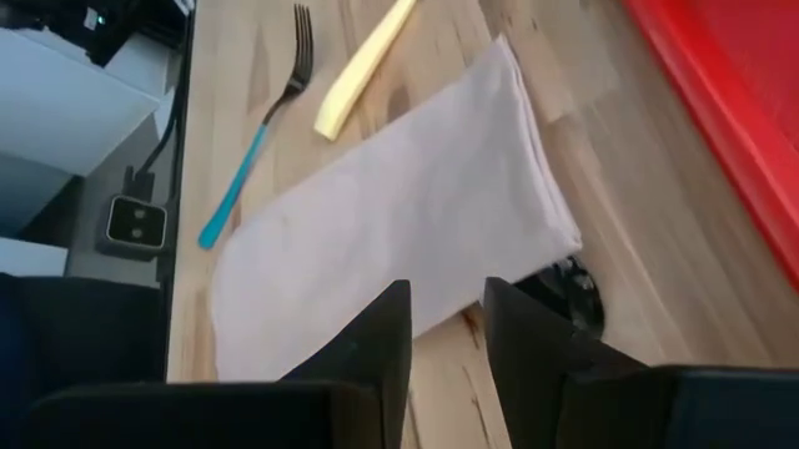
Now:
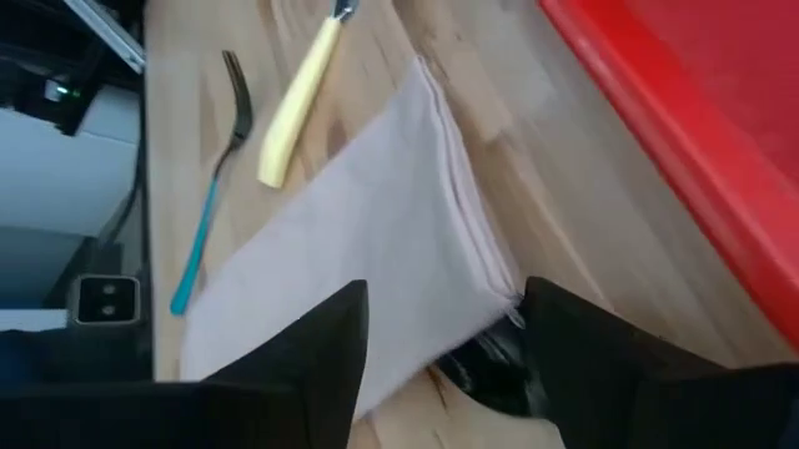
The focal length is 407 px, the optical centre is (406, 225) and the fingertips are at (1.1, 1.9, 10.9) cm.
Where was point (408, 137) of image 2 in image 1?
[483, 106]
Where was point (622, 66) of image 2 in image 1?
[693, 65]
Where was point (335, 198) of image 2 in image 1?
[397, 153]
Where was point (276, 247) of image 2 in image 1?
[326, 193]
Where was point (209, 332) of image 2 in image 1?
[242, 266]
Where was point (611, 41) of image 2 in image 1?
[685, 41]
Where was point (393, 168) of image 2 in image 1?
[462, 133]
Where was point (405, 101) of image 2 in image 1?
[481, 75]
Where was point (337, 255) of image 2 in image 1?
[393, 203]
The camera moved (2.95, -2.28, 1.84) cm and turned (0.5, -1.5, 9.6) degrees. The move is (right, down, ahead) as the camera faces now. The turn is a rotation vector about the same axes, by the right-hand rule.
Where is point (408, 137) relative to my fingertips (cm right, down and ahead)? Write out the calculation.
In image 1: (483, 106)
Lens distortion: small
Without the rotation = (483, 106) rotated by (-0.5, 1.5, -9.6) degrees = (473, 97)
Parallax in x = 473 − 408 = 65 px
Pixels from centre = 473 − 406 = 67 px
Depth = (focal length × move right − pixels from centre × move ahead) ÷ parallax = (407 × 2.95 − 67 × 1.84) ÷ 65 = (1200.65 − 123.28) ÷ 65 = 1077.37 ÷ 65 = 16.6 cm
Right of the camera = (x − centre x) × depth ÷ focal length = (408 − 406) × 16.6 ÷ 407 = 0.1 cm
Down from the camera = (y − centre y) × depth ÷ focal length = (137 − 225) × 16.6 ÷ 407 = -3.6 cm
Offset = (right, down, depth) − fingertips = (0.1, -3.6, 16.6) − (1.1, 1.9, 10.9) = (-1.0, -5.5, 5.7) cm
Between the fingers? no
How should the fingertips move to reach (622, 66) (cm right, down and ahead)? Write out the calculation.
In image 1: (693, 65)
Lens distortion: small
Without the rotation = (693, 65) rotated by (-0.5, 1.5, -9.6) degrees = (677, 19)
Parallax in x = 677 − 622 = 55 px
Pixels from centre = 677 − 406 = 271 px
Depth = (focal length × move right − pixels from centre × move ahead) ÷ parallax = (407 × 2.95 − 271 × 1.84) ÷ 55 = (1200.65 − 498.64) ÷ 55 = 702.01 ÷ 55 = 12.8 cm
Right of the camera = (x − centre x) × depth ÷ focal length = (622 − 406) × 12.8 ÷ 407 = 6.8 cm
Down from the camera = (y − centre y) × depth ÷ focal length = (66 − 225) × 12.8 ÷ 407 = -5.0 cm
Offset = (right, down, depth) − fingertips = (6.8, -5.0, 12.8) − (1.1, 1.9, 10.9) = (5.7, -6.9, 1.9) cm
Between the fingers? no
